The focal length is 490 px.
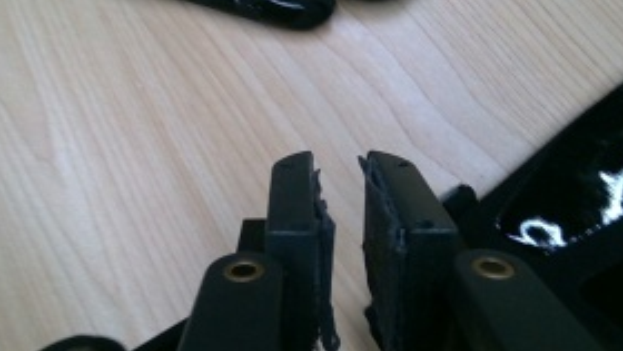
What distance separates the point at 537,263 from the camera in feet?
0.482

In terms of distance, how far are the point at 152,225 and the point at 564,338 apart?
12.7 cm

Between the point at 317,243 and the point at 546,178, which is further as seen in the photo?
the point at 546,178

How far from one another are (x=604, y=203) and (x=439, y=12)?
0.278 ft

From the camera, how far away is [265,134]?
16.3 cm

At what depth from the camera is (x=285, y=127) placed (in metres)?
0.164

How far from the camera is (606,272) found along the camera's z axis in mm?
145

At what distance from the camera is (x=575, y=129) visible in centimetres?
16.2

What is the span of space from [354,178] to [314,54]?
0.047m

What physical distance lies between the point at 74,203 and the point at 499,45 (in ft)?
0.512

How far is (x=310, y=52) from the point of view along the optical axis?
0.171 metres

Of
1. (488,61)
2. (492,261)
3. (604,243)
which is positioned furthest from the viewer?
(488,61)

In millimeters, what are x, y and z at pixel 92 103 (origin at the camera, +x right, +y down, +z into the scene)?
(-76, -25, 165)

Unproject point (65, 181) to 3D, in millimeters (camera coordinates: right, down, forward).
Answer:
(-82, 2, 158)

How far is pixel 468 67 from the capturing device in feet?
0.559

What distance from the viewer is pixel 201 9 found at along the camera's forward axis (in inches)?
6.87

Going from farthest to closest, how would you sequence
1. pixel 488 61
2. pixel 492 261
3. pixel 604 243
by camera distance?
1. pixel 488 61
2. pixel 604 243
3. pixel 492 261

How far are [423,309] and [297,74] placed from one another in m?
0.110

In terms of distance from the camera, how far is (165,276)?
152mm

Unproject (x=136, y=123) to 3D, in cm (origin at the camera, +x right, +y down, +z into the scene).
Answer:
(-6.0, -1.8, 16.4)

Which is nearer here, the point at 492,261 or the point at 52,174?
the point at 492,261

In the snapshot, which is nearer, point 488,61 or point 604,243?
point 604,243
